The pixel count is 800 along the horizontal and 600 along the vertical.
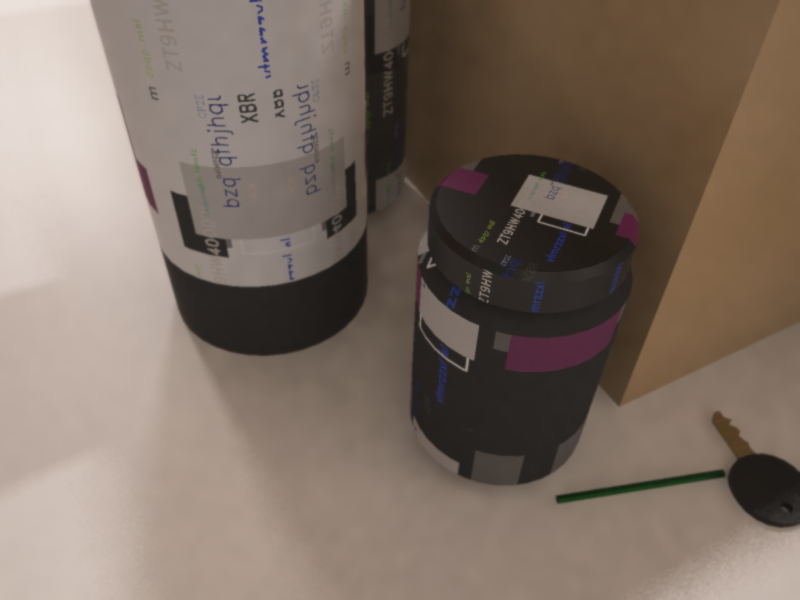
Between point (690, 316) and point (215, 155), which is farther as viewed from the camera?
point (690, 316)

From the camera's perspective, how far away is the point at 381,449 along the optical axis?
25.8cm

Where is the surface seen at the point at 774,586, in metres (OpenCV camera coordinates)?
(0.122, 0.093, 0.224)

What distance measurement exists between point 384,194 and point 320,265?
96 millimetres

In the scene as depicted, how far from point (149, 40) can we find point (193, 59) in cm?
1.4

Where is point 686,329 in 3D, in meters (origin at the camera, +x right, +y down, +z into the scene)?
(0.108, 0.011, 0.259)

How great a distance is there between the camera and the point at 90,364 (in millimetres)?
285

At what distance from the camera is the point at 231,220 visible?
241 millimetres

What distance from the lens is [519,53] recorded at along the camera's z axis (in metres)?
0.261

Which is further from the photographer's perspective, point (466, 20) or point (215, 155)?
point (466, 20)

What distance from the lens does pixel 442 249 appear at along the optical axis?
191 mm

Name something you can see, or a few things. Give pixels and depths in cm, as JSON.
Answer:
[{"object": "jar", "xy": [516, 313], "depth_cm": 18.9}]

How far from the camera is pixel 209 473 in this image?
0.249 m

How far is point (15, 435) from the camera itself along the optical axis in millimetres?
259

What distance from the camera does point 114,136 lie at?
1.355 feet

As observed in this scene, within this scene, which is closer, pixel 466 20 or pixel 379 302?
pixel 466 20

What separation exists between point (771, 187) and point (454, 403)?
12.3cm

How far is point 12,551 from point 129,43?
0.550 ft
